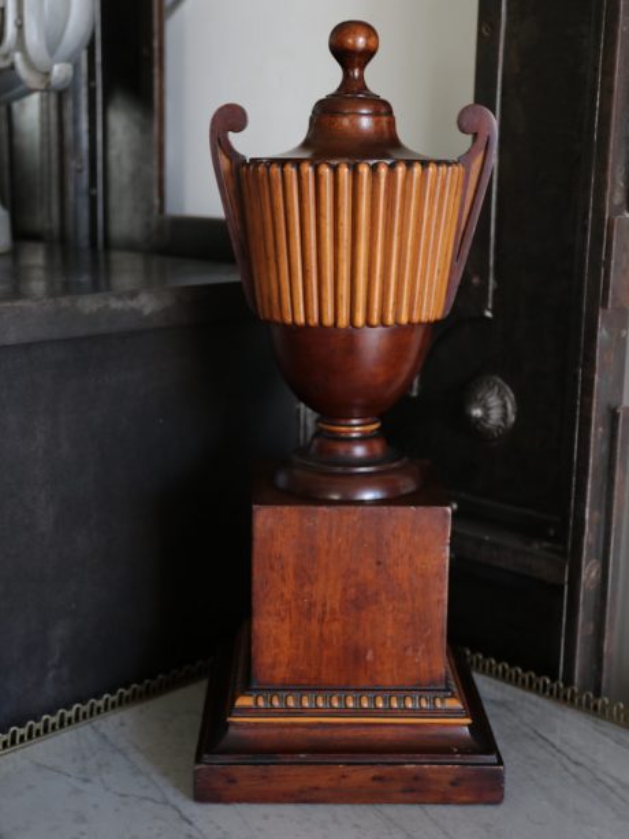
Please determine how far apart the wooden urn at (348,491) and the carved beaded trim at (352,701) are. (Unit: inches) 5.4 inches
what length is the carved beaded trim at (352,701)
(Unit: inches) 5.7 inches
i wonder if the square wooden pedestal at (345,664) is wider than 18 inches no
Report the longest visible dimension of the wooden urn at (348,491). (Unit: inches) 19.6 inches
